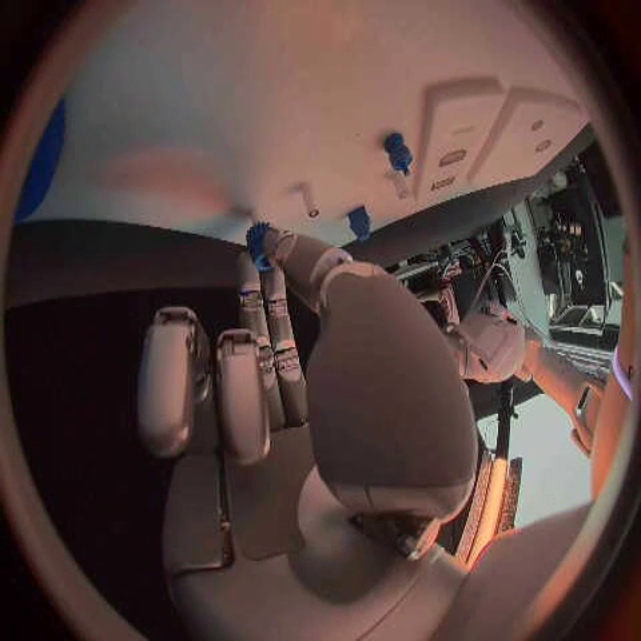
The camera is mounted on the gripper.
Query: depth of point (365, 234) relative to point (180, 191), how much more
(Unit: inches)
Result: 3.7 inches
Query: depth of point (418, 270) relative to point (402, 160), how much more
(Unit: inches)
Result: 49.3 inches
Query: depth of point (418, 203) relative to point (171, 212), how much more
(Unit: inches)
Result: 3.8 inches
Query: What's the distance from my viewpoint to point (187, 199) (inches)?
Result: 3.1 inches
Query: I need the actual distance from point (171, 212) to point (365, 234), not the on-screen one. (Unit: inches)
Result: 6.3 inches
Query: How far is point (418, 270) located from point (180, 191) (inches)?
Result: 62.9 inches
